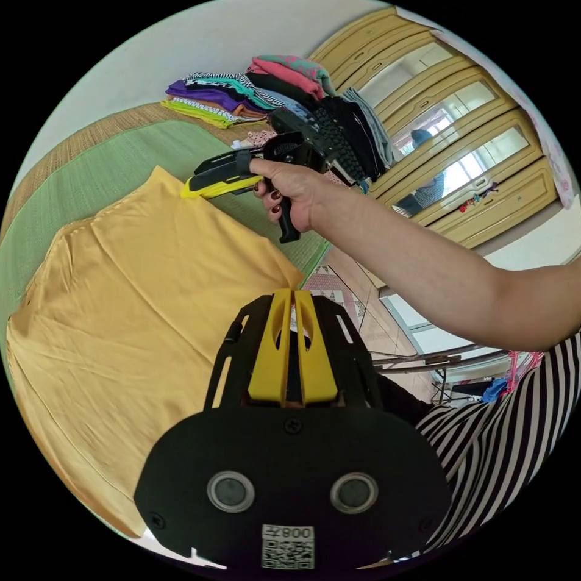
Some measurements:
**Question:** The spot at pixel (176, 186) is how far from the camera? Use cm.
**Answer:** 19.0 cm, roughly.

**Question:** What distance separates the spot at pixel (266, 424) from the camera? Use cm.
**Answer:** Estimated at 4.5 cm.

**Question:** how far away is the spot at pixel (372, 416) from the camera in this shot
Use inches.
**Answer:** Estimated at 1.8 in.

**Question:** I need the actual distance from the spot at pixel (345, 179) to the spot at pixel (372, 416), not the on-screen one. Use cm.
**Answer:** Roughly 59.6 cm.

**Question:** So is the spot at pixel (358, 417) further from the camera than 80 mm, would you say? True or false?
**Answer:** false

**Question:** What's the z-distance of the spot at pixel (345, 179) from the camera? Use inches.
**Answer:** Roughly 18.3 in from the viewpoint.

